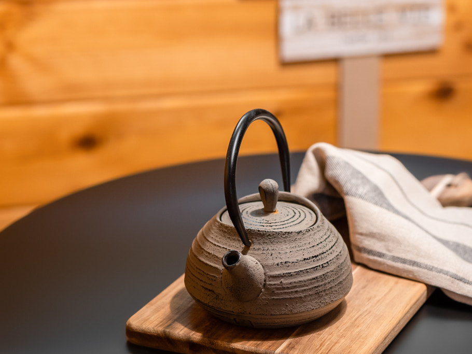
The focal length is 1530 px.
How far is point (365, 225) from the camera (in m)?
1.447
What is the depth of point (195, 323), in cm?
132.3
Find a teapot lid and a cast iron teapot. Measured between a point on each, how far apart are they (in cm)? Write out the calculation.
Teapot lid: at (273, 212), depth: about 133.9 cm
Cast iron teapot: at (267, 250), depth: about 129.9 cm
Difference across the image: about 2.7 cm
Depth difference = 133.9 - 129.9 = 4.0 cm
Distance = sqrt(difference across the image^2 + depth difference^2) = sqrt(2.7^2 + 4.0^2) = 4.8 cm
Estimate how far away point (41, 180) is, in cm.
205.7
